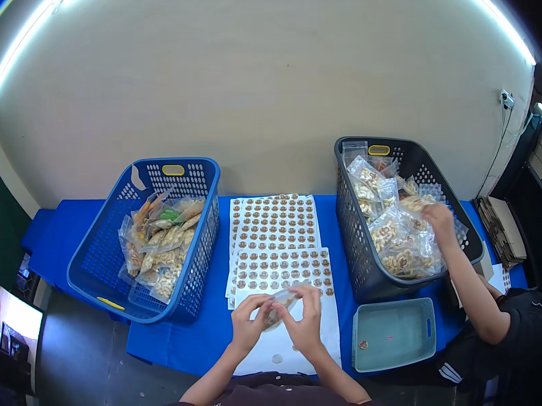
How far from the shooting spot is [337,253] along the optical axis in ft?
2.54

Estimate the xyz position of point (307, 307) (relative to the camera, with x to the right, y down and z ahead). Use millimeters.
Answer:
(63, 176, 316)

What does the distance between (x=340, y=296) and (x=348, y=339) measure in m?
0.17

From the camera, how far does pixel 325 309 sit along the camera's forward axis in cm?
63.0

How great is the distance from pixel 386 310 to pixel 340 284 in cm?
20.5

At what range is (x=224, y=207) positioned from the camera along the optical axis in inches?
37.49

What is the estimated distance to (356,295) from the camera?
593 mm

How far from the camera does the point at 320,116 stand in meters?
0.74

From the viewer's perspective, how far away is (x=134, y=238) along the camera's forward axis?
2.278 feet

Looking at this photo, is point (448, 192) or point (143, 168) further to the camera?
point (143, 168)

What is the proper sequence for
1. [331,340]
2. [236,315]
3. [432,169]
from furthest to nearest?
[432,169], [331,340], [236,315]

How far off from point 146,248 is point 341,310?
77.2cm

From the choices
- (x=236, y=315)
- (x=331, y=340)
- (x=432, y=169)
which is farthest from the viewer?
(x=432, y=169)

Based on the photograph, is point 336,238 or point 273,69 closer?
point 273,69

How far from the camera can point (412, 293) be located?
580mm

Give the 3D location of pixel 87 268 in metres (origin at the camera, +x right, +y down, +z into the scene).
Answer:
(-0.599, 0.217, 0.458)

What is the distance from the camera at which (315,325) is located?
308 mm

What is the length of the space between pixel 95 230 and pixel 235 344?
59.7 centimetres

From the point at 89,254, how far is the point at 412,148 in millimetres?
1286

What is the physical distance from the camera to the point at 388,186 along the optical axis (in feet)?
2.02

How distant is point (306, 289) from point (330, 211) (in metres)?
0.61

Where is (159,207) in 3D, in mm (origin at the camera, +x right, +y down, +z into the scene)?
(-442, 17, 740)

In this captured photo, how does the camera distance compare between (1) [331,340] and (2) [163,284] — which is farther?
(2) [163,284]
